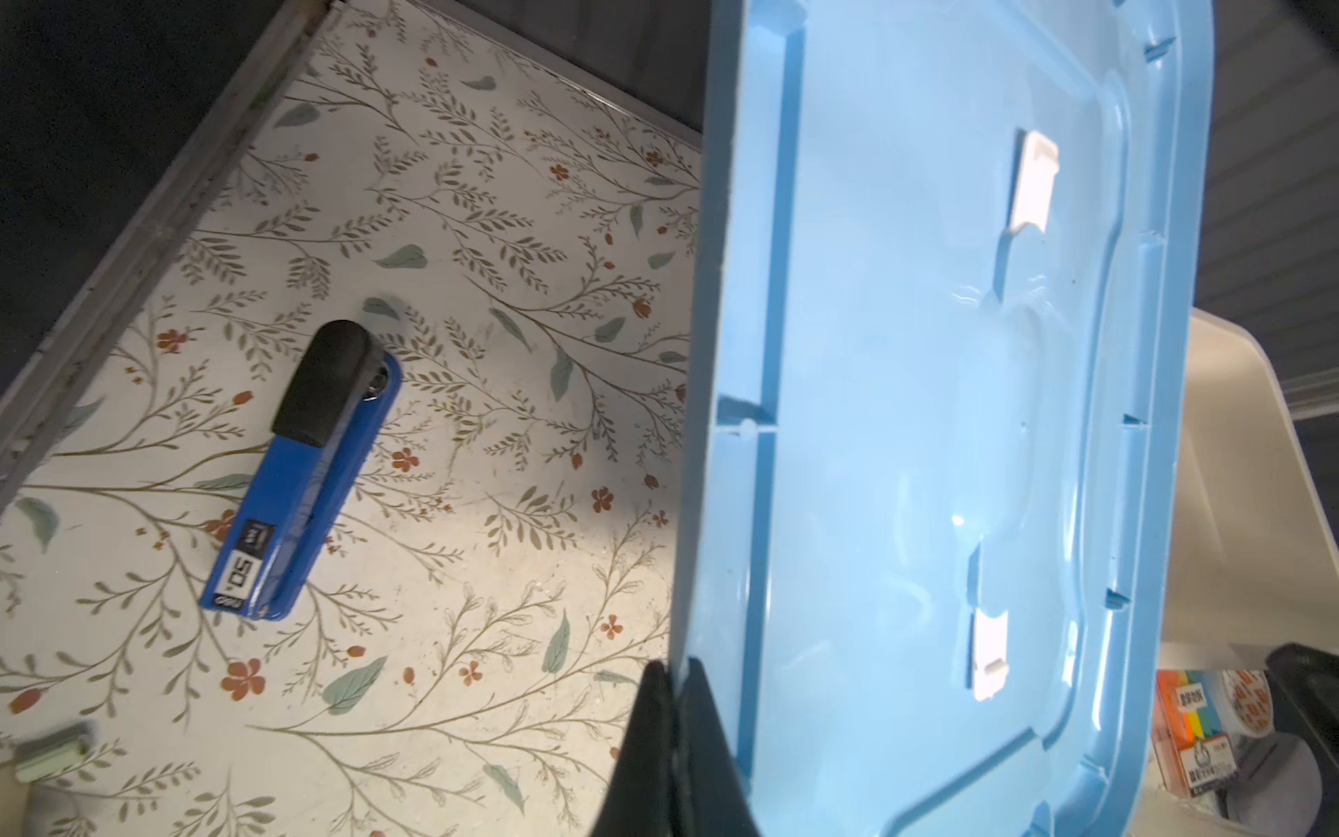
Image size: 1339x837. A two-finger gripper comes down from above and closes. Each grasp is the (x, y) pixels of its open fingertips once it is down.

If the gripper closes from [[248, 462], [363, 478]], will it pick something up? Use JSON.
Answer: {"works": true}

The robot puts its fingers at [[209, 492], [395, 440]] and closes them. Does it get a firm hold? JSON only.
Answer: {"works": true}

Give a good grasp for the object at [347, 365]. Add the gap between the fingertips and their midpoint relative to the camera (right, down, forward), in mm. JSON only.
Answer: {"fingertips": [[241, 452], [372, 474]], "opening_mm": 62, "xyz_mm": [-199, 23, 258]}

